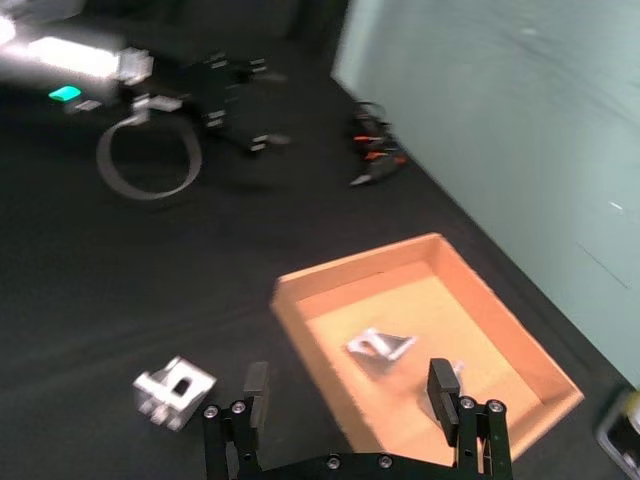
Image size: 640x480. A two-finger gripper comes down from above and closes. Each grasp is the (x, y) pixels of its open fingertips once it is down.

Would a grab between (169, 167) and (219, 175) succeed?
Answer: Yes

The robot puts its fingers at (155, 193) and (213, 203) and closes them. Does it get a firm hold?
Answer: No

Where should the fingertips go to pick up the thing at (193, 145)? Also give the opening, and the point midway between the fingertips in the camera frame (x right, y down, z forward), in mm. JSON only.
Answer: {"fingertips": [[181, 169], [208, 173]], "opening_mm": 30, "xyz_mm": [-138, -77, 437]}

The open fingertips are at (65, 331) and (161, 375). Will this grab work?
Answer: No

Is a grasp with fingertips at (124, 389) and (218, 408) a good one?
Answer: Yes

